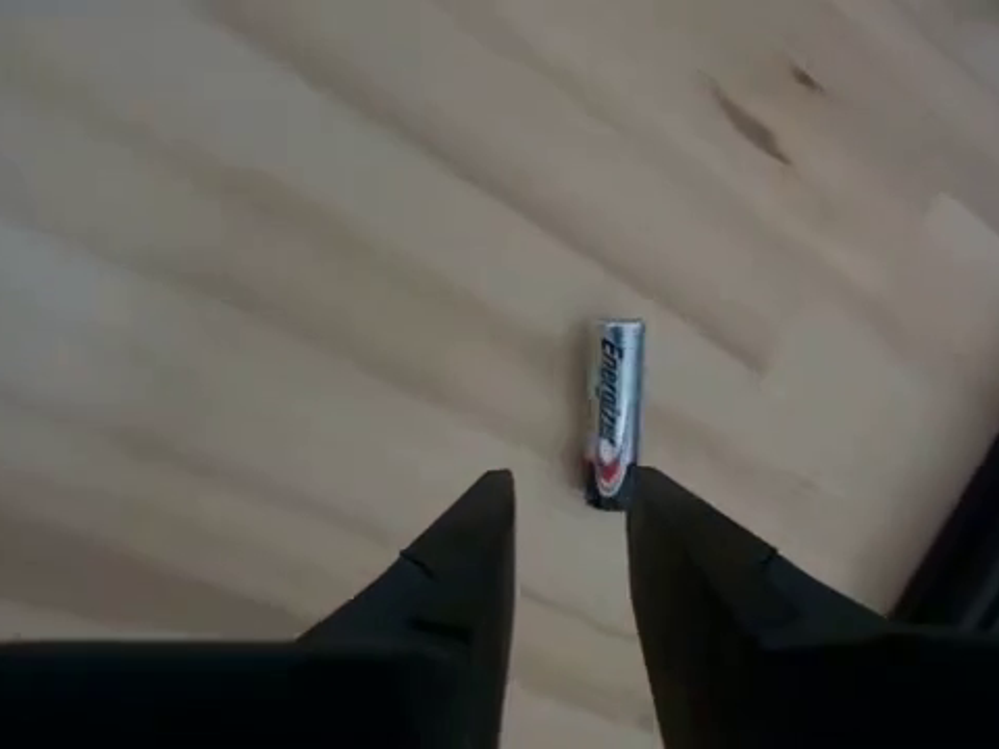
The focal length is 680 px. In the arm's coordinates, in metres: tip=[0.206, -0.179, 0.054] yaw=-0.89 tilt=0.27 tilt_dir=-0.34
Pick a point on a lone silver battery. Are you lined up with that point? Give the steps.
Lone silver battery: at (610, 408)
Going straight down, the gripper lands at: (475, 395)
Gap right in the image ~ 0.037 m
Gap up in the image ~ -0.005 m
Image right, in the arm's axes = (cos(yaw), sin(yaw)) = (cos(-0.89), sin(-0.89)) = (0.629, -0.777)
Image up, in the arm's axes = (-sin(yaw), cos(yaw)) = (0.777, 0.629)
Move = gap right * image right + gap up * image up = 0.037 * (0.629, -0.777) + (-0.005) * (0.777, 0.629) = (0.019, -0.032) m
New position = tip + move = (0.206, -0.179) + (0.019, -0.032) = (0.225, -0.211) m
Distance to move = sqrt(0.019**2 + (-0.032)**2) = 0.037 m
Lined up (within 0.02 m)? 0.037 >= 0.02, so no
